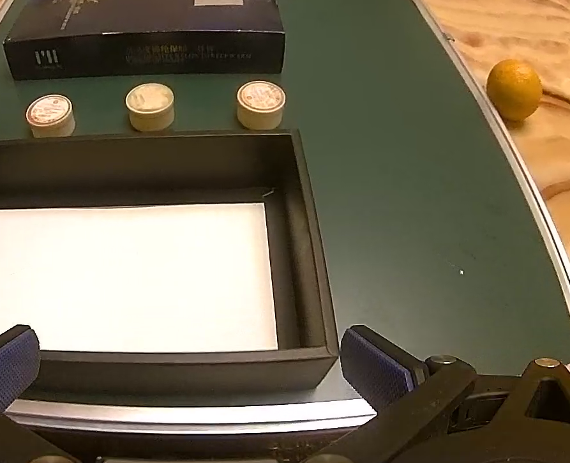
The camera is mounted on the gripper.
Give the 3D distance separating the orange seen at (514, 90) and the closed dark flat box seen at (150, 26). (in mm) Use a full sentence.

Taking depth into account, the orange seen at (514, 90) and the closed dark flat box seen at (150, 26) are 378 millimetres apart.

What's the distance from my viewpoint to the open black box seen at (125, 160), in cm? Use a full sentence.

The open black box seen at (125, 160) is at a depth of 32.5 centimetres.

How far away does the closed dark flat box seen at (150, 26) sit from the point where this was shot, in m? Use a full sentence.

The distance between the lens and the closed dark flat box seen at (150, 26) is 0.408 metres.

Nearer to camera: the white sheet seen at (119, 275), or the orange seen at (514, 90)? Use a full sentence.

Of the two, the white sheet seen at (119, 275) and the orange seen at (514, 90), the one nearest the camera is the white sheet.

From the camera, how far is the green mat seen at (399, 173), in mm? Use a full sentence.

The estimated depth of the green mat seen at (399, 173) from the camera is 403 millimetres.

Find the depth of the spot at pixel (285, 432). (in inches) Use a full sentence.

Looking through the camera, the spot at pixel (285, 432) is about 10.6 inches away.

